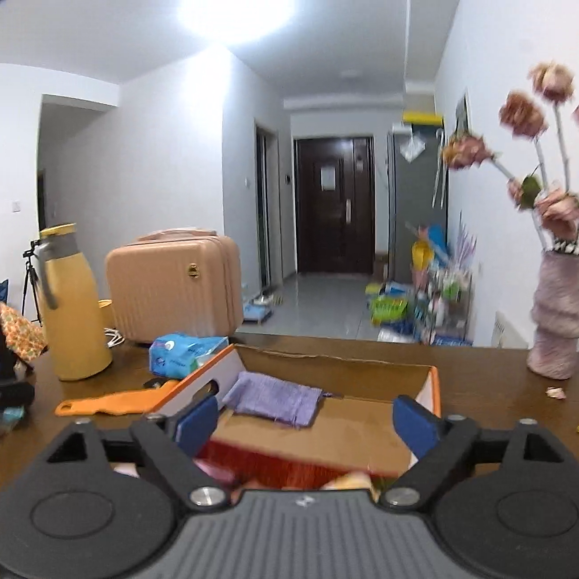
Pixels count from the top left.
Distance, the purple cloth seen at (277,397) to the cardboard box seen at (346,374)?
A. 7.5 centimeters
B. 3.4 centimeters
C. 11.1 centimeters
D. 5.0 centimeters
C
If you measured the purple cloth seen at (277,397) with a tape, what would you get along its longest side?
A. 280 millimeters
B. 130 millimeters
B
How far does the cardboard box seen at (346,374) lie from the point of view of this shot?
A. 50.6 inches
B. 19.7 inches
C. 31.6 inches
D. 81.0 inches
B
